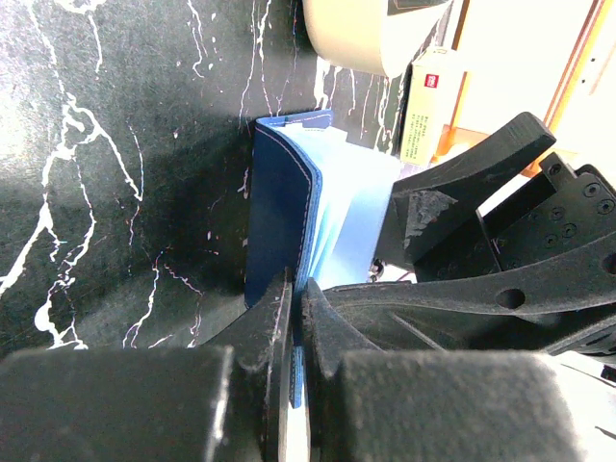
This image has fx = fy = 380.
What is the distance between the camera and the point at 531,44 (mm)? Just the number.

589

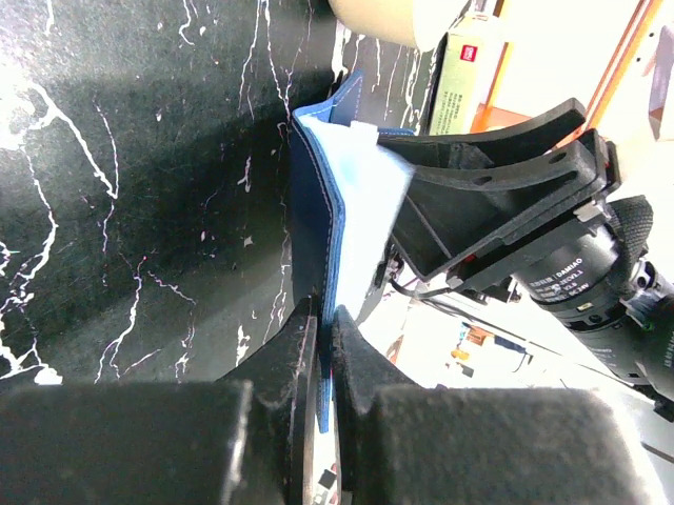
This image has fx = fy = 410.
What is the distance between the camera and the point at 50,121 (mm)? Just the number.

94

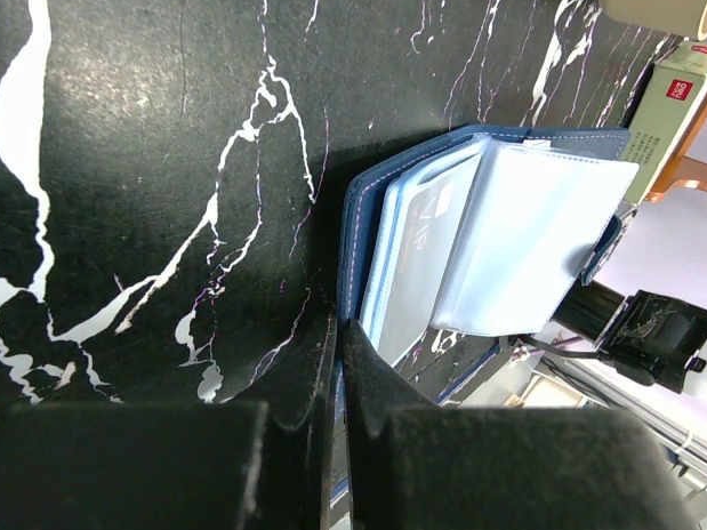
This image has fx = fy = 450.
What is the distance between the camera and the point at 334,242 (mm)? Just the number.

141

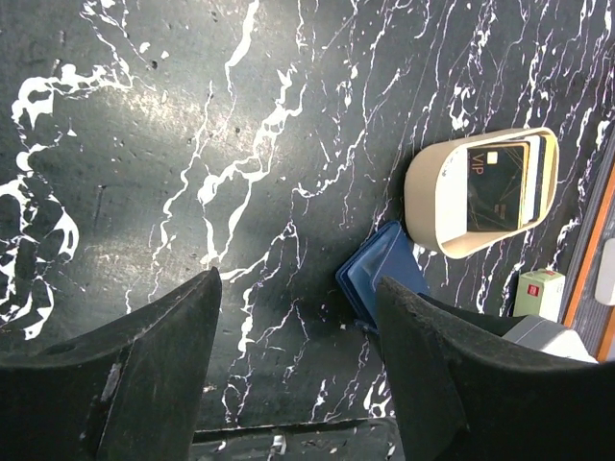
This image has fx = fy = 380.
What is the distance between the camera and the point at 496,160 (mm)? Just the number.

361

